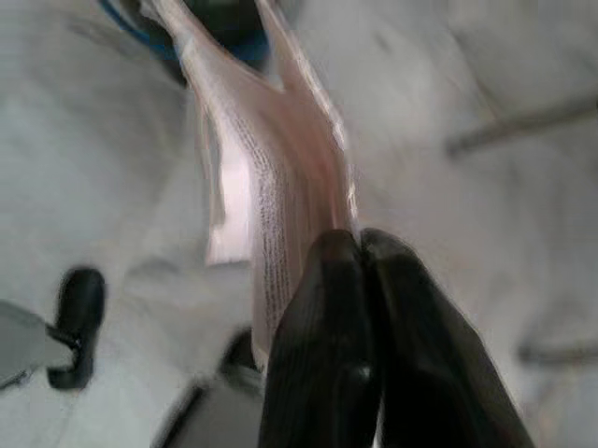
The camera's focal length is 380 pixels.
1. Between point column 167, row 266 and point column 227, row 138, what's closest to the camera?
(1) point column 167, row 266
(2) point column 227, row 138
2
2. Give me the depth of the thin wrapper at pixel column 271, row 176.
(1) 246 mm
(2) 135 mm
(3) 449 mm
2
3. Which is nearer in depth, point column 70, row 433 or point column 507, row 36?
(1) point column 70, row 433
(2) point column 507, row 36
1
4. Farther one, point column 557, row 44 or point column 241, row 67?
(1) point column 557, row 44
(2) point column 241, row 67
1
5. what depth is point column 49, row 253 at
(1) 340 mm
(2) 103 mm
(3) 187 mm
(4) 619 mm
4
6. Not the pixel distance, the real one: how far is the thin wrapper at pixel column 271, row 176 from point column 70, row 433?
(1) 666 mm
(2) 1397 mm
1
